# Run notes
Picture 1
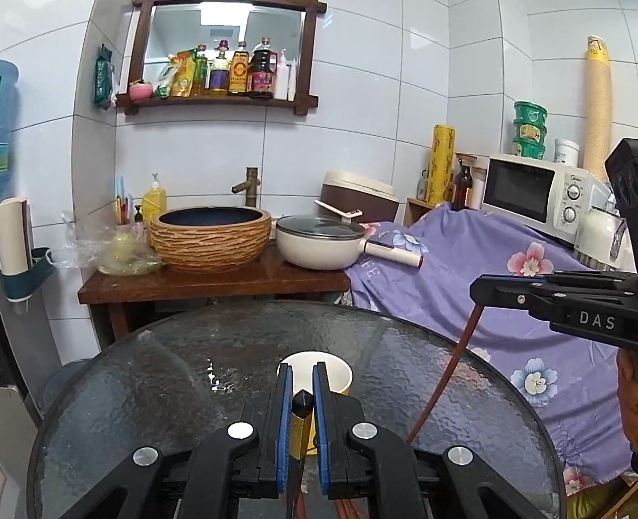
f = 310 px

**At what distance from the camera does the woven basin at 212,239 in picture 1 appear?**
30.9 in.

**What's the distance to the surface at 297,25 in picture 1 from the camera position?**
40.9 in.

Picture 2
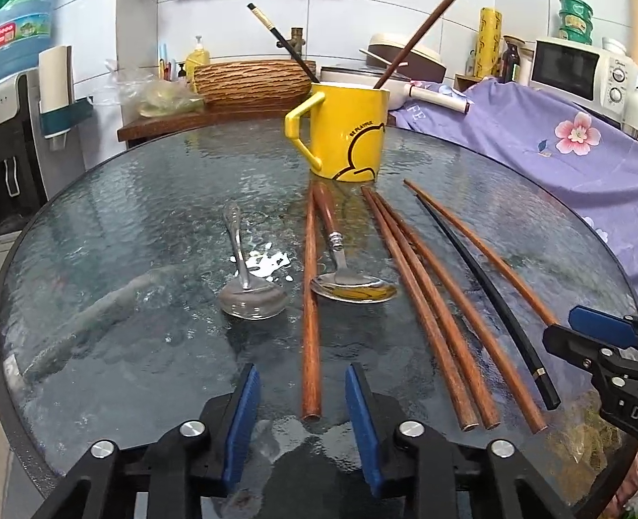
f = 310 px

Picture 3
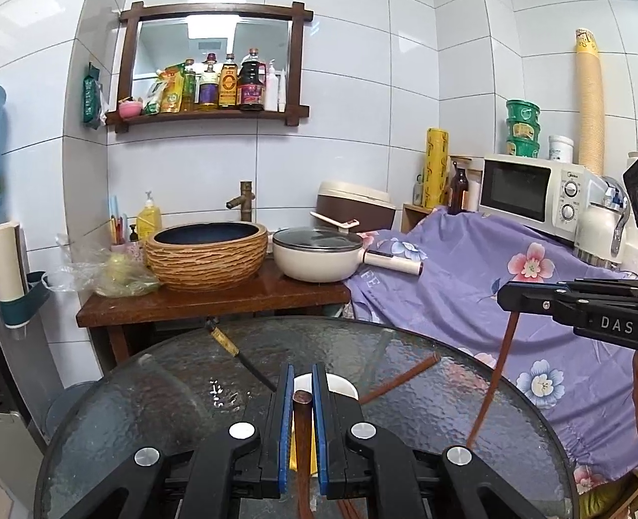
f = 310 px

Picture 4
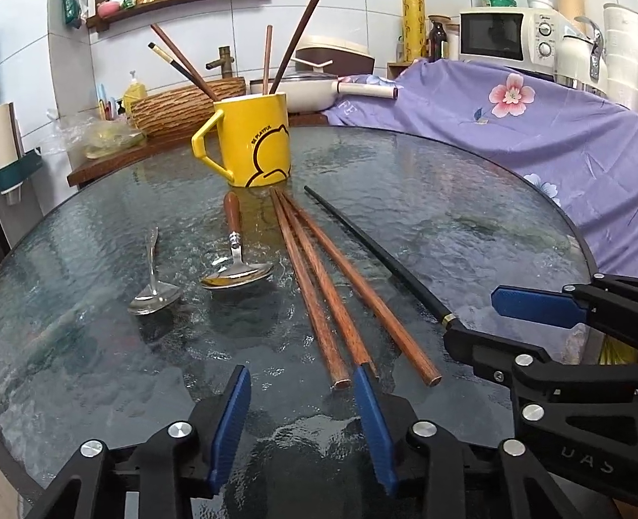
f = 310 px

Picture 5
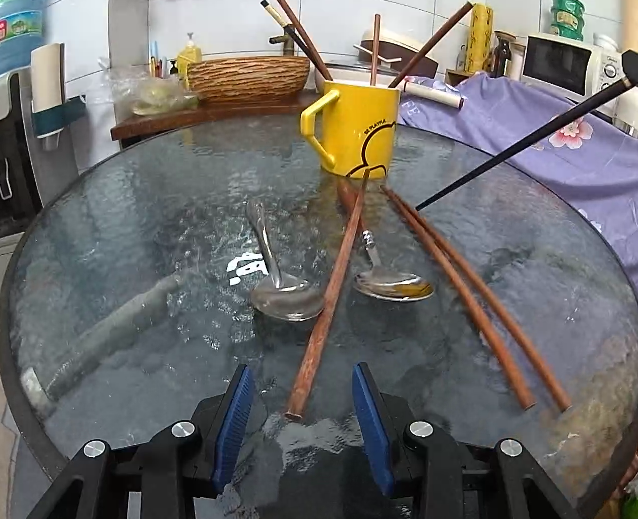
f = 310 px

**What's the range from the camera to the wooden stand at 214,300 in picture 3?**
30.9 in.

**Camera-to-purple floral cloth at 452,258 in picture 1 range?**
39.9 in.

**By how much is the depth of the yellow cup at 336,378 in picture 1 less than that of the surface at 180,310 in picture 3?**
16.5 in.

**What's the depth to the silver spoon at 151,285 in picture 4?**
7.8 in.

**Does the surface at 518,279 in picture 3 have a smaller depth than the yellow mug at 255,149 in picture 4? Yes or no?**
No.

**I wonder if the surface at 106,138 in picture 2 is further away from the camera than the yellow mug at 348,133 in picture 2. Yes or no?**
Yes.

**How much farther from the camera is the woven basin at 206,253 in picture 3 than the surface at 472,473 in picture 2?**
27.9 in.

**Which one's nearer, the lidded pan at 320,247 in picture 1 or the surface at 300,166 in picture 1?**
The lidded pan at 320,247 in picture 1.

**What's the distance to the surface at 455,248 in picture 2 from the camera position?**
9.3 in.

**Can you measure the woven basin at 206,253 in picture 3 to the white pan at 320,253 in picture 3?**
12.2 in.

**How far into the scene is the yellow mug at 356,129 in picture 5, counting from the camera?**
11.8 in.

